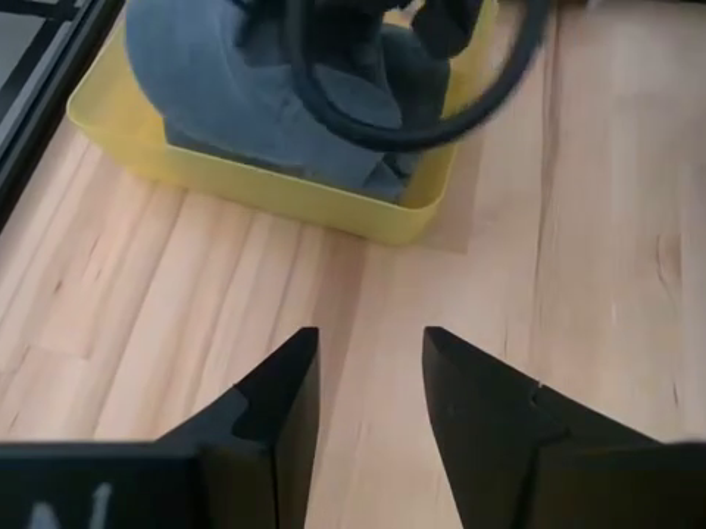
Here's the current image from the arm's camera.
the grey hat at pixel column 224, row 88 observed depth: 11 inches.
pixel column 196, row 300 distance from viewpoint: 13 inches.
pixel column 96, row 415 depth (from camera): 12 inches.
pixel column 240, row 260 observed depth: 13 inches.
